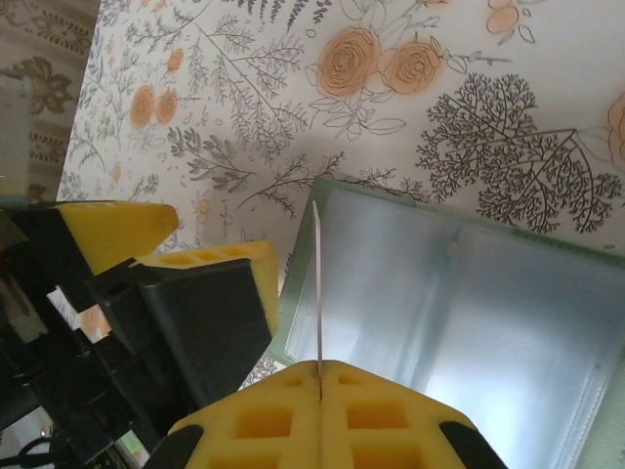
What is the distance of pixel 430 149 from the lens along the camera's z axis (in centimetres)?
18.0

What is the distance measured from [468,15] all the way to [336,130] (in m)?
0.08

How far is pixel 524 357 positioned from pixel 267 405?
11.9 cm

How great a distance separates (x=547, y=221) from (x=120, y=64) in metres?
0.40

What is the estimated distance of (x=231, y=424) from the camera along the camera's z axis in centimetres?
6.5

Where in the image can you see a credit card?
[318,282]

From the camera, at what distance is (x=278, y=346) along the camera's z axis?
224mm

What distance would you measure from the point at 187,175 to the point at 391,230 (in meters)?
0.18

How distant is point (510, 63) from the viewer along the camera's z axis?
0.16 m

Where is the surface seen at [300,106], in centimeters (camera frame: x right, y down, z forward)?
(-0.9, -7.7, 23.0)

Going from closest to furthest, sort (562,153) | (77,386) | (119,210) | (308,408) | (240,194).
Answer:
(308,408), (77,386), (562,153), (119,210), (240,194)

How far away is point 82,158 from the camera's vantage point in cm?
40.7

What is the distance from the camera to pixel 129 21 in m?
0.37

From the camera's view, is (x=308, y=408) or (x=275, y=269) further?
(x=275, y=269)

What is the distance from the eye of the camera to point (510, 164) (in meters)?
0.16

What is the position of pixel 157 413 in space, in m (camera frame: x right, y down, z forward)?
(-0.050, 0.057, 0.120)

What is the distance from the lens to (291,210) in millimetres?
227

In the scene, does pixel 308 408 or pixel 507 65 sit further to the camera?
pixel 507 65
